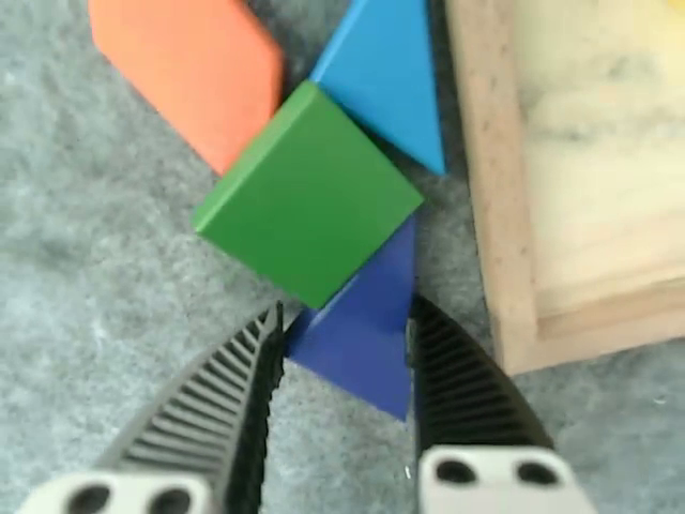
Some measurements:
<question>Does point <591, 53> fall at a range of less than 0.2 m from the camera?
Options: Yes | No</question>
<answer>Yes</answer>
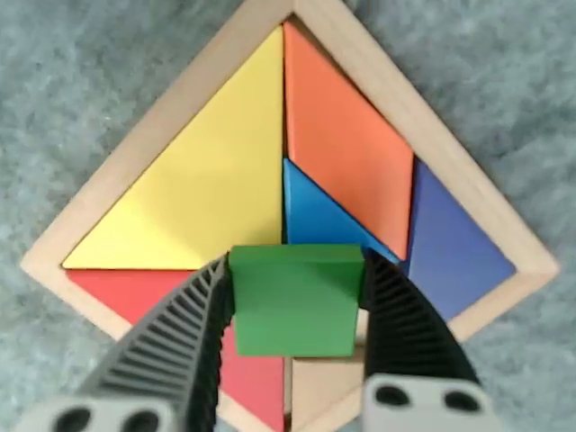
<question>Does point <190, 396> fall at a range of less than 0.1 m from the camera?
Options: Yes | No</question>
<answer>Yes</answer>
